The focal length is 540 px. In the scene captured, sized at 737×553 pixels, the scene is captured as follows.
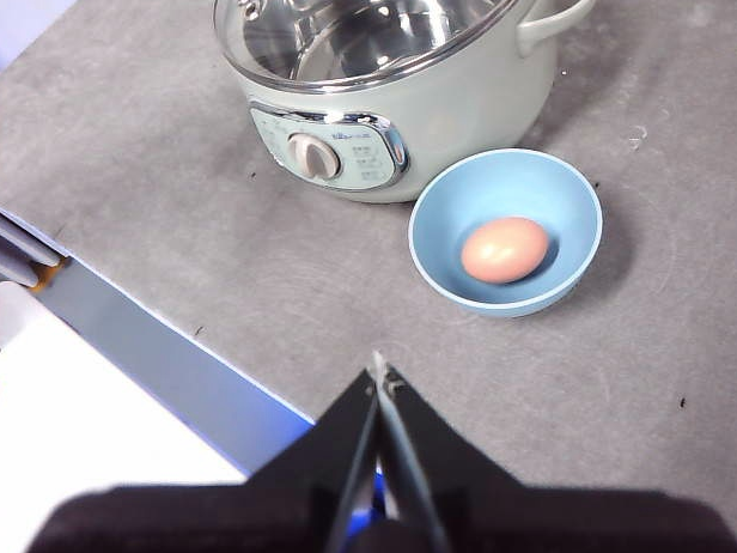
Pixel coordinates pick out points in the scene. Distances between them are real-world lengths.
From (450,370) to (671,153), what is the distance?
228mm

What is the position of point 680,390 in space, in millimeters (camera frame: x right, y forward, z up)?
(185, 318, -68)

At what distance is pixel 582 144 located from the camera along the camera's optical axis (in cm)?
41.9

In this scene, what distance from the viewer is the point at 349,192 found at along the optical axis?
40.4cm

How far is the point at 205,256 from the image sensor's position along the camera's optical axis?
1.565ft

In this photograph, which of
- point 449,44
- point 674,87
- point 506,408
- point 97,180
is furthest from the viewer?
point 97,180

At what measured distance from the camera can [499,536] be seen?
0.173 feet

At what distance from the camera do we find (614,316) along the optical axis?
0.35m

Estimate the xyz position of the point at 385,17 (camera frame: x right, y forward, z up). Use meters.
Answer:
(0.015, 0.471, 0.226)

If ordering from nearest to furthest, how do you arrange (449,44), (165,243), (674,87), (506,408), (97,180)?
(449,44), (506,408), (674,87), (165,243), (97,180)

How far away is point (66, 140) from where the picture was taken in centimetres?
61.6

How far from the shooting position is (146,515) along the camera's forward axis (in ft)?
0.18

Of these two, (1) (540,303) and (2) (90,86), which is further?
(2) (90,86)

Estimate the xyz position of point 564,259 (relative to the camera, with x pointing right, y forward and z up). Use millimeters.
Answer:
(130, 355, 12)

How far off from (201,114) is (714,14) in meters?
0.48

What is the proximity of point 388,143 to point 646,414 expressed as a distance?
0.23 meters

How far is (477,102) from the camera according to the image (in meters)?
0.35

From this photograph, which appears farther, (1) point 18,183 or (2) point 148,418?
(1) point 18,183

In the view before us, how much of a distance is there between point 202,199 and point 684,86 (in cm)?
41.9

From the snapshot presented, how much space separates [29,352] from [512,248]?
42.4 cm

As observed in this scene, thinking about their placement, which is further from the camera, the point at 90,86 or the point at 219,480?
the point at 90,86

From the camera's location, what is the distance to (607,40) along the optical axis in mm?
459

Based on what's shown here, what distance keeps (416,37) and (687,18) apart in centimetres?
22.6
